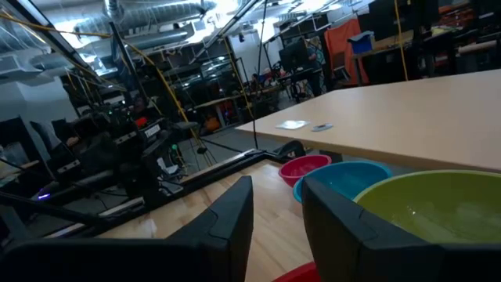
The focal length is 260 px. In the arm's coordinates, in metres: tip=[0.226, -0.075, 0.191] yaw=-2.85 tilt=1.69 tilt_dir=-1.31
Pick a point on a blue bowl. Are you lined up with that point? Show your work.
Blue bowl: pixel (348, 176)
Spot straight below the gripper: below the image
Error right in the image ≈ 0.121 m
Error up in the image ≈ 0.347 m
Image right, in the arm's axes = (cos(yaw), sin(yaw)) = (cos(-2.85), sin(-2.85)) = (-0.958, -0.287)
Image up, in the arm's axes = (-sin(yaw), cos(yaw)) = (0.287, -0.958)
Move = error right × image right + error up × image up = 0.121 × (-0.958, -0.287) + 0.347 × (0.287, -0.958) = (-0.016, -0.367) m
Target = tip + move = (0.226, -0.075) + (-0.016, -0.367) = (0.210, -0.442) m
Distance to move = √((-0.016)² + (-0.367)²) = 0.367 m
Lined up (within 0.02 m)? 0.367 ≥ 0.02, so no
